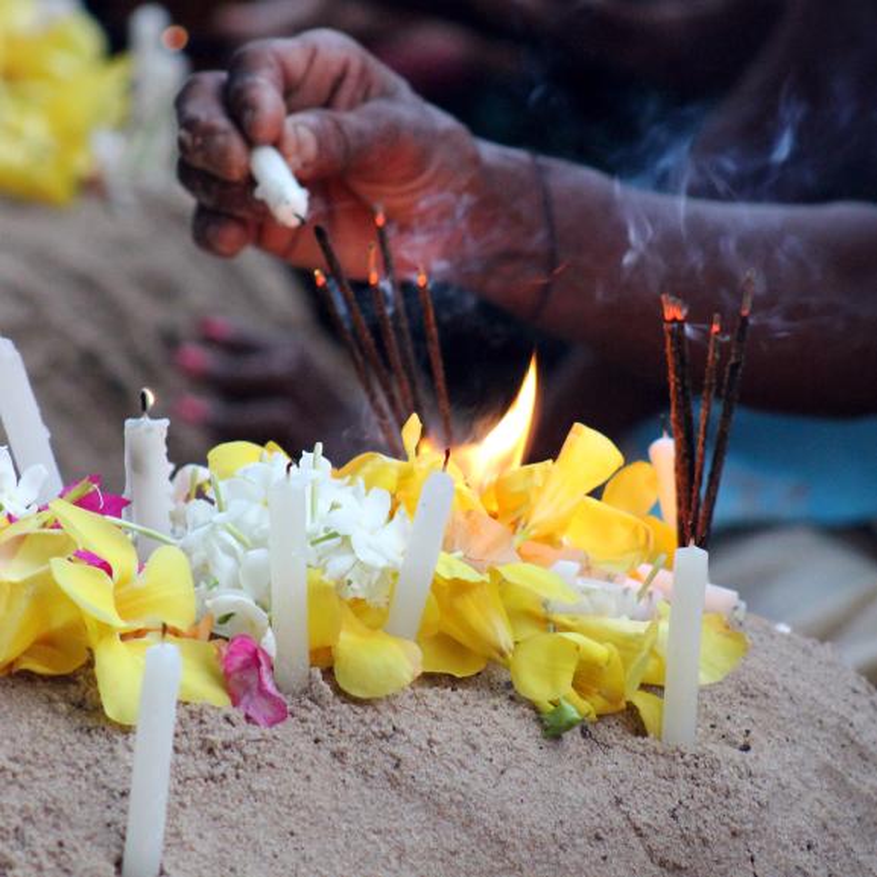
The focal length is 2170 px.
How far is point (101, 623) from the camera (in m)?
0.783
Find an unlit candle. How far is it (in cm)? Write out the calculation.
Position in the image: (684, 648)
Opposite edges: (677, 745), (692, 546)
Apparent span = sqrt((692 - 677)^2 + (745 - 546)^2) = 200 px
Actual span: about 7.5 cm
Depth = focal length * actual span / apparent span = 2170 * 7.5 / 200 = 81.4 cm
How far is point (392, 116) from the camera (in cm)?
118.5
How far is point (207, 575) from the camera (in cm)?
83.4
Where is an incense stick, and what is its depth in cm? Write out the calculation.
Position in the image: (727, 415)
Opposite edges: (702, 546), (751, 278)
Apparent span = sqrt((751 - 702)^2 + (546 - 278)^2) = 272 px
Actual span: about 10.9 cm
Depth = focal length * actual span / apparent span = 2170 * 10.9 / 272 = 87.0 cm
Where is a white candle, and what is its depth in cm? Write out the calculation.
Position in the image: (289, 584)
Opposite edges: (288, 473), (292, 693)
Apparent span = sqrt((292 - 288)^2 + (693 - 473)^2) = 220 px
Actual span: about 8.0 cm
Depth = focal length * actual span / apparent span = 2170 * 8.0 / 220 = 78.9 cm
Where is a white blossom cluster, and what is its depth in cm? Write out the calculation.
Position in the image: (245, 537)
Opposite edges: (181, 543), (409, 531)
Apparent span = sqrt((409 - 181)^2 + (543 - 531)^2) = 228 px
Actual span: about 8.7 cm
Depth = focal length * actual span / apparent span = 2170 * 8.7 / 228 = 82.8 cm
